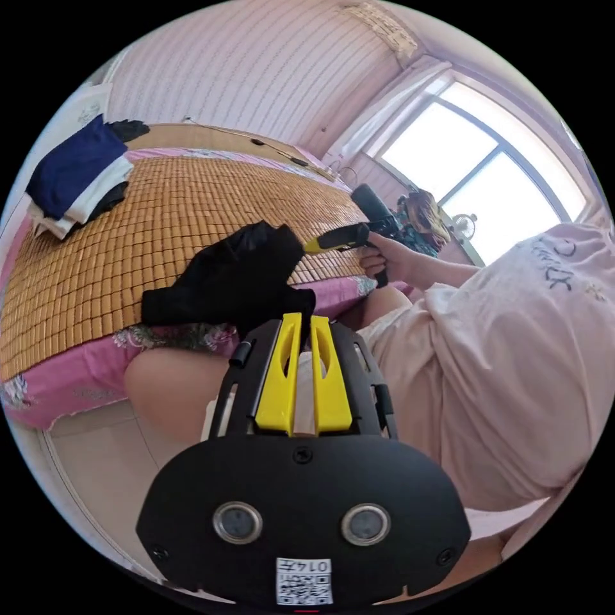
Depth-wise, which is further back, the spot at pixel (x=320, y=153) or the spot at pixel (x=231, y=180)? Reply in plain English.

Of the two, the spot at pixel (x=320, y=153) and the spot at pixel (x=231, y=180), the farther is the spot at pixel (x=320, y=153).

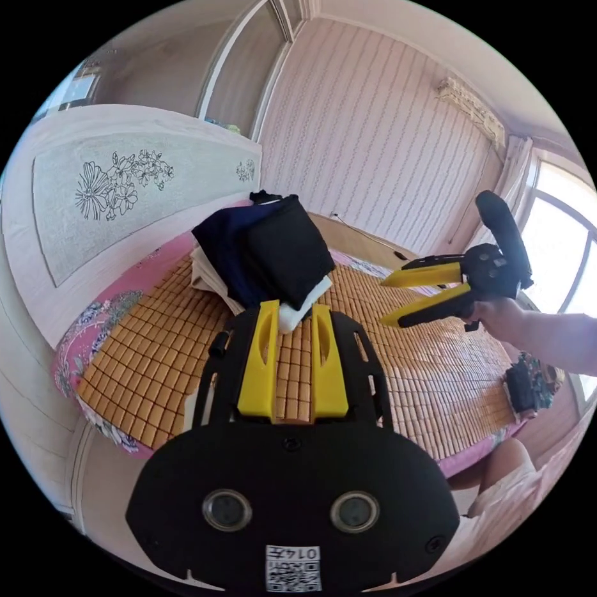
Depth-wise, which is further back, the spot at pixel (x=203, y=336) or the spot at pixel (x=155, y=210)? Reply in plain English.

Of the two, the spot at pixel (x=203, y=336) and the spot at pixel (x=155, y=210), the farther is the spot at pixel (x=155, y=210).

